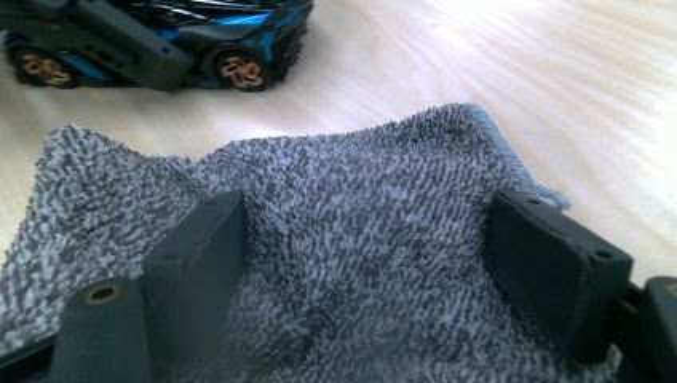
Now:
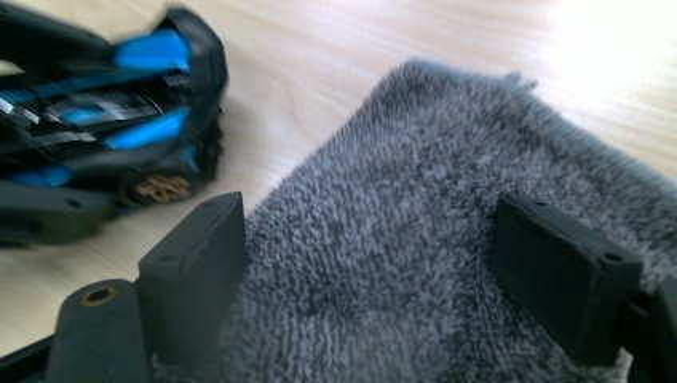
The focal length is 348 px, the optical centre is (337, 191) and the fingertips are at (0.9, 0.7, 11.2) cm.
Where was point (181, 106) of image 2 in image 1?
[273, 7]
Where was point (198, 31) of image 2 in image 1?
out of view
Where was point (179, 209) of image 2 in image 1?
[250, 96]
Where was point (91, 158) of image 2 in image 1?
[193, 26]
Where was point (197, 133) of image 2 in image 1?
[278, 25]
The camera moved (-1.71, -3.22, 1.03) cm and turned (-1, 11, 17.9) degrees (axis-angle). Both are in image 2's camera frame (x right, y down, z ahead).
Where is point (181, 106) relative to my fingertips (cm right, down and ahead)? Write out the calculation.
In image 1: (273, 7)
Lens distortion: small
Without the rotation = (273, 7) rotated by (1, -11, -17.9) degrees = (140, 27)
Shift in y = 27 - 106 = -79 px
Pixels from centre = 27 - 191 = -164 px
Depth = (focal length · move down - pixels from centre · move ahead) / shift = (348 · (-3.22) - (-164) · 1.03) / (-79) = (-1120.56 - (-168.92)) / (-79) = -951.64 / (-79) = 12.0 cm
Right of the camera = (x - centre x) · depth / focal length = (181 - 337) · 12.0 / 348 = -5.4 cm
Down from the camera = (y - centre y) · depth / focal length = (106 - 191) · 12.0 / 348 = -2.9 cm
From the fingertips = (right, down, depth) - fingertips = (-5.4, -2.9, 12.0) - (0.9, 0.7, 11.2) = (-6.3, -3.6, 0.8) cm
If I closed now, would that point be between the fingertips? no
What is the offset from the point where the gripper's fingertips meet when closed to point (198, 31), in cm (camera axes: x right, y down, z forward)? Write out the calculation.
In image 1: out of view, so can't triangulate
Estimated depth ≈ 12.6 cm
Right of the camera = (x - centre x) · depth / focal length = (198 - 337) · 12.6 / 348 = -5.0 cm
Down from the camera = (y - centre y) · depth / focal length = (31 - 191) · 12.6 / 348 = -5.8 cm
From the fingertips = (right, down, depth) - fingertips = (-5.0, -5.8, 12.6) - (0.9, 0.7, 11.2) = (-5.9, -6.5, 1.4) cm
If I closed now, would that point be between the fingertips? no
